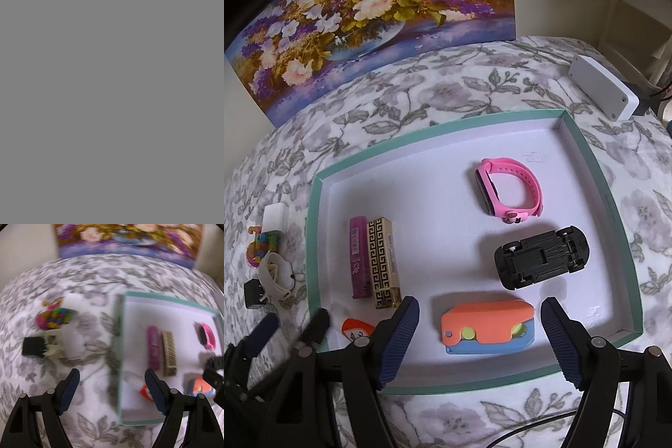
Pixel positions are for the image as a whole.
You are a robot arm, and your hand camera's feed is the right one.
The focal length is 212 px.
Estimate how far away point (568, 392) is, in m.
0.145
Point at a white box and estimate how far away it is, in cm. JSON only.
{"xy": [604, 87], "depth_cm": 18.4}
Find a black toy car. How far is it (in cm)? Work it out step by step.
Position in the image: (541, 256)
Edges: (535, 235), (549, 278)
Size in the image = √((549 - 535)² + (278 - 235)²) = 45 px
Real size ≈ 3.4 cm
Depth = focal length × real size / size in the image = 212 × 3.4 / 45 = 16.0 cm
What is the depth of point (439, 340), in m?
0.164
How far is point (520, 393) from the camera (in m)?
0.150
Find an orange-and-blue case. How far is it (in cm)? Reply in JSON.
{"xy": [487, 327], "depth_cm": 14.4}
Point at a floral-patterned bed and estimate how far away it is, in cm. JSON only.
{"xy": [440, 93], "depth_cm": 23.0}
